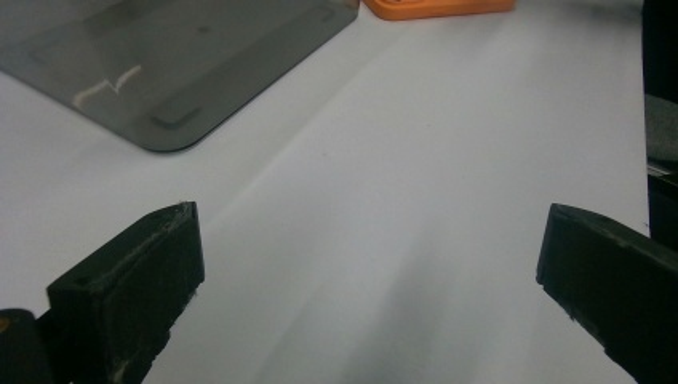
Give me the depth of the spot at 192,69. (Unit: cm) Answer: 23.4
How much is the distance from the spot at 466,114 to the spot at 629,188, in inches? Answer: 4.1
